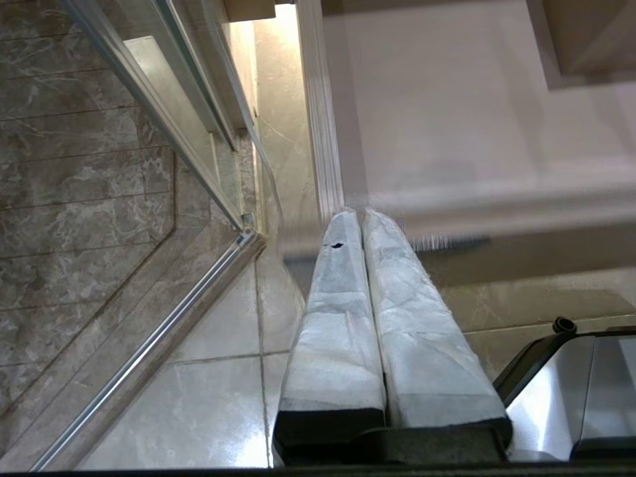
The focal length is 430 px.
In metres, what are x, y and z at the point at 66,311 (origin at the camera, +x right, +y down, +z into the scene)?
(-0.355, 0.104, 0.605)

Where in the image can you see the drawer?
[493,205]

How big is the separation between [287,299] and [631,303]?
50.2cm

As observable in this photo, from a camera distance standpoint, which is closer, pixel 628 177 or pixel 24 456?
pixel 628 177

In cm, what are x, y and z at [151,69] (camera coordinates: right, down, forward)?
(-12.4, -12.6, 32.3)

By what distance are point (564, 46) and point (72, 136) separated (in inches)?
27.01

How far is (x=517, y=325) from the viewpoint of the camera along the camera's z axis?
61.3 cm

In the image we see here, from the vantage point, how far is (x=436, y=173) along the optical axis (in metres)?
0.410

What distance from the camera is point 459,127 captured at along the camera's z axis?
42.1cm

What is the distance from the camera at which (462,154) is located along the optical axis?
0.414 m

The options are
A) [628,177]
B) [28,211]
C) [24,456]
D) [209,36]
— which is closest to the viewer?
[628,177]

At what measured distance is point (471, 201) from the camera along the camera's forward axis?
0.401m

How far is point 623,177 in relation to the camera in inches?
15.98

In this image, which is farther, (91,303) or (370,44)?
(91,303)

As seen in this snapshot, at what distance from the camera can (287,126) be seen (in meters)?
0.706

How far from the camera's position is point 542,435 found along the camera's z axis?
0.364 m

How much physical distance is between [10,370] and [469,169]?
644 millimetres

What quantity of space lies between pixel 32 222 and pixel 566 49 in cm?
72.5
